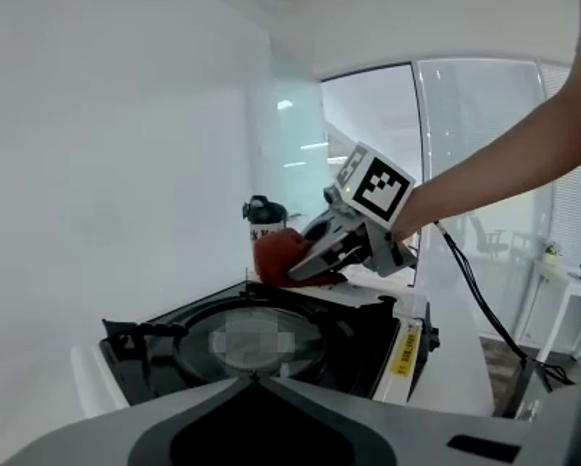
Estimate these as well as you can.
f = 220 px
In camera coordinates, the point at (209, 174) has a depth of 1086 millimetres.
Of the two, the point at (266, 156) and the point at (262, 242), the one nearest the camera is the point at (262, 242).
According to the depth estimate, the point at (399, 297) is 255 millimetres from the camera.
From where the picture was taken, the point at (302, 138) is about 1802 millimetres away.
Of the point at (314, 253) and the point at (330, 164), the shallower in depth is the point at (314, 253).
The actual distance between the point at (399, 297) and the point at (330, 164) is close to 2099 millimetres.
